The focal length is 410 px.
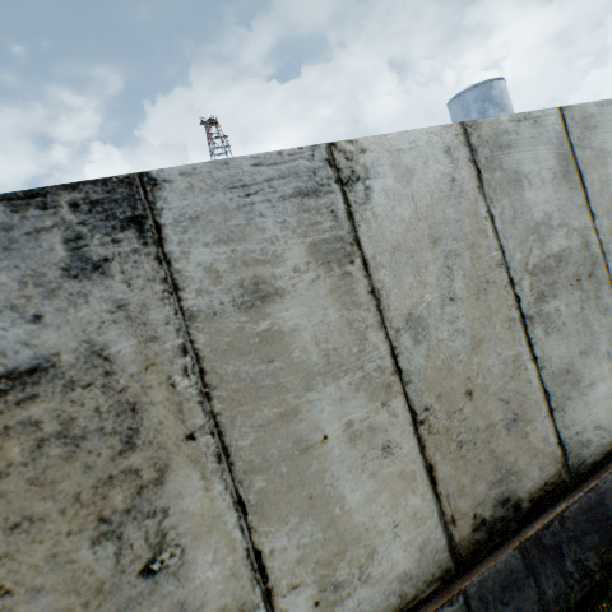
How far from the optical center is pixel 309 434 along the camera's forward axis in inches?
95.6

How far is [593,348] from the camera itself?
358 cm

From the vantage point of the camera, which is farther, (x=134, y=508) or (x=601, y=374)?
(x=601, y=374)

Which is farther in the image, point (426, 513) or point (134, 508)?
point (426, 513)

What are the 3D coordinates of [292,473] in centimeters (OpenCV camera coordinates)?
(-8, 95, 237)

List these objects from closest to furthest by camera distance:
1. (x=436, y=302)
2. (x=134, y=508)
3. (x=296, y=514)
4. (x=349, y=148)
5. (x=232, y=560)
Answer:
(x=134, y=508)
(x=232, y=560)
(x=296, y=514)
(x=349, y=148)
(x=436, y=302)

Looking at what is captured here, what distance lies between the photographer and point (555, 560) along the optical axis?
10.3ft

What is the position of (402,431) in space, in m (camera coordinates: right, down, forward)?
(0.61, 0.80, 2.71)

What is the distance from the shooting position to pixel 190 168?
222 centimetres

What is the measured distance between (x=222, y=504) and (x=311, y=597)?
2.53 ft

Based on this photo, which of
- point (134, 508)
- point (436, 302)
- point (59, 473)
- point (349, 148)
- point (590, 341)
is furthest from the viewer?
point (590, 341)

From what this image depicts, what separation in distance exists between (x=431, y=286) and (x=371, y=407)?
0.94 m

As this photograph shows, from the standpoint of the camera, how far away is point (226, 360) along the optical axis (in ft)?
7.36

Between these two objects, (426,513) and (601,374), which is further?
(601,374)

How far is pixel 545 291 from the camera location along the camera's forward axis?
11.1 ft

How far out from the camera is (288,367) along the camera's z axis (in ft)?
7.87

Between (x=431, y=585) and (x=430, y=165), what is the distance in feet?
9.20

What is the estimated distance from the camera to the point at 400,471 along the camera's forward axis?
2683mm

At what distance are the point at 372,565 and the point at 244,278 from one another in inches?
74.1

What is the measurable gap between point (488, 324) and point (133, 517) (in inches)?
102

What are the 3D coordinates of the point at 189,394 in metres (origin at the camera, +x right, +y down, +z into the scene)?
(-0.62, 0.46, 2.15)

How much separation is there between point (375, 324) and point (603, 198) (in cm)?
274

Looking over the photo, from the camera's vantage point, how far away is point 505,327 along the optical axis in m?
3.16
